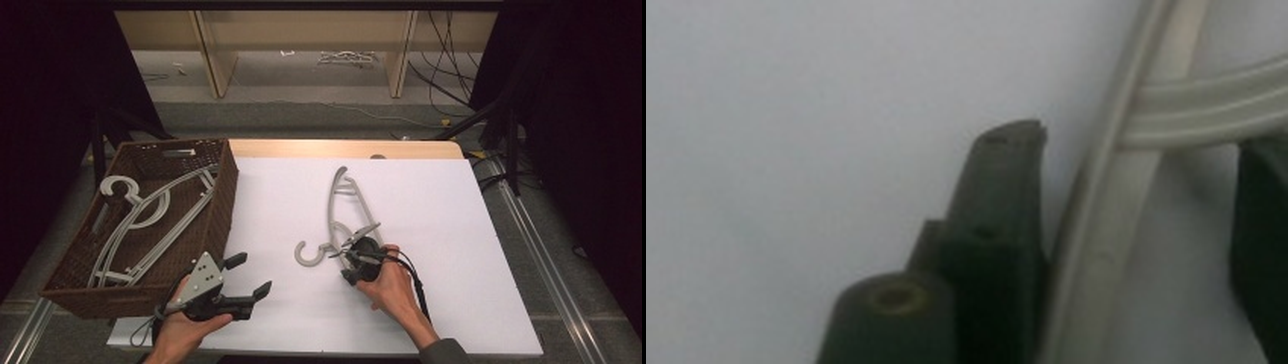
Comparing the point at (1085, 129) and the point at (1062, 272), the smaller distance from the camera belongs to the point at (1062, 272).
The point at (1095, 41) lies at a distance from the point at (1062, 272) of about 45mm.
From where the picture was taken, the point at (737, 208) is about 123mm away.
The camera is separated from the point at (971, 67) by 119mm.
Looking through the camera, the point at (704, 28) is about 128mm away.
The estimated depth of the point at (1218, 205) from the camera is 109mm.
The scene depth at the point at (1095, 41) is 116mm.
distance from the point at (971, 67) to the point at (704, 28) is roughly 46mm
